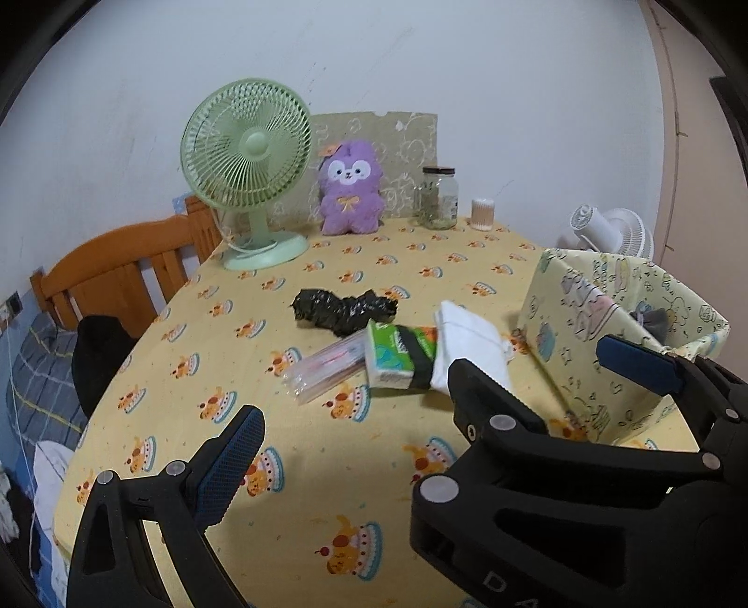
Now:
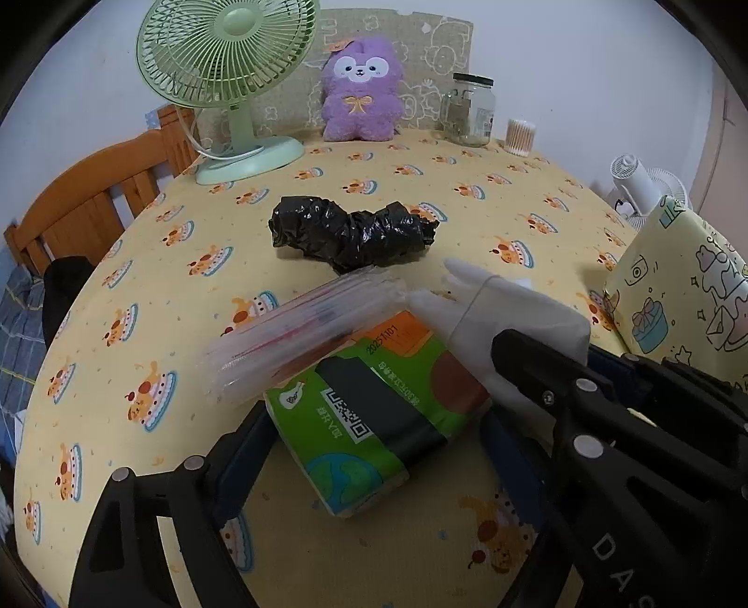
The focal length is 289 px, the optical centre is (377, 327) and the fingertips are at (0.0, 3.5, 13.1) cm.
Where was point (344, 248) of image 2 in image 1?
[339, 320]
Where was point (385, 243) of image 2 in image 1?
[364, 316]
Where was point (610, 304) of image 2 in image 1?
[523, 336]
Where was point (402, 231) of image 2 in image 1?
[373, 308]
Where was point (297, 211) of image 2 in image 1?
[311, 298]
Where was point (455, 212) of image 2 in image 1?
[416, 290]
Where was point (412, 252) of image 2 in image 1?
[381, 320]
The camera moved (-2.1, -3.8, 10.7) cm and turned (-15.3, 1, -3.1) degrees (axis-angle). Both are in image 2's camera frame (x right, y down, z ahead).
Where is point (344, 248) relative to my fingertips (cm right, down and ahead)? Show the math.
Same point in image 1: (339, 320)
Lens distortion: too large to triangulate
Depth ≈ 16.8 cm
Right of the camera = (x - centre x) · depth / focal length = (344 - 377) · 16.8 / 289 = -1.9 cm
Down from the camera = (y - centre y) · depth / focal length = (248 - 327) · 16.8 / 289 = -4.6 cm
From the fingertips = (right, down, depth) - fingertips = (-1.9, -4.6, 16.8) - (0.0, 3.5, 13.1) = (-1.9, -8.1, 3.7) cm
If I closed now, would that point be between the fingertips? no
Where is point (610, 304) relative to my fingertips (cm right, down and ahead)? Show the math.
Same point in image 1: (523, 336)
Lens distortion: too large to triangulate
Depth ≈ 15.5 cm
Right of the camera ≈ 16.6 cm
Down from the camera ≈ -1.6 cm
From the fingertips = (right, down, depth) - fingertips = (16.6, -1.6, 15.5) - (0.0, 3.5, 13.1) = (16.6, -5.1, 2.4) cm
If I closed now, would that point be between the fingertips? no
